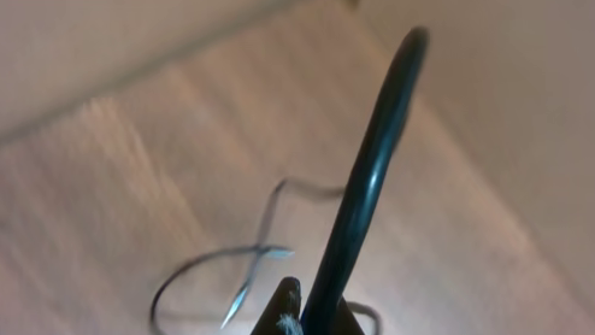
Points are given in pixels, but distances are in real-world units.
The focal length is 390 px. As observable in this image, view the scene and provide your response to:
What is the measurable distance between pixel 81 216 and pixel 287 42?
0.35 metres

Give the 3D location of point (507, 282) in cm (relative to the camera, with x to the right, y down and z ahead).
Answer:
(29.8, 16.3, 54.1)

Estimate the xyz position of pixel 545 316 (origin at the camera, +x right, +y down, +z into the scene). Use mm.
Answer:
(351, 211, 538)

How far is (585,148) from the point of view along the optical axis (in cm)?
42.9

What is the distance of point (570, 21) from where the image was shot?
37.1 cm

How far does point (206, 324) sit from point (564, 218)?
475 millimetres

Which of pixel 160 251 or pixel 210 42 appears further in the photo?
pixel 210 42

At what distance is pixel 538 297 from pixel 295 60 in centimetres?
48.9

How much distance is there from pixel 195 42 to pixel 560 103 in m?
0.46

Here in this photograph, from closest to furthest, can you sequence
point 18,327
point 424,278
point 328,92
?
point 18,327
point 424,278
point 328,92

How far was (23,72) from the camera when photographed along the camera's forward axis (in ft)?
1.31

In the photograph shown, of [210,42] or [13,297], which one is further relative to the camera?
[210,42]

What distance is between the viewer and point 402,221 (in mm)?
533

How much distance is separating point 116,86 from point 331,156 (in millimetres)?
292

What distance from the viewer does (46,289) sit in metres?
0.42

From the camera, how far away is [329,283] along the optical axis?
0.08 meters

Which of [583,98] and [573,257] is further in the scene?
[573,257]

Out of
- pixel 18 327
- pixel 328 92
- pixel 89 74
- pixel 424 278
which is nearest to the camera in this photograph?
pixel 18 327

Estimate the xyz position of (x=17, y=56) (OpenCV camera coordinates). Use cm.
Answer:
(-26.6, -10.6, 37.9)

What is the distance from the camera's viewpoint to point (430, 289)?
513 millimetres

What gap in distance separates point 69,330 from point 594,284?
659 mm

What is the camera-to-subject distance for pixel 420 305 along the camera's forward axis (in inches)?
19.85

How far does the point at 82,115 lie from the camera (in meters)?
0.48
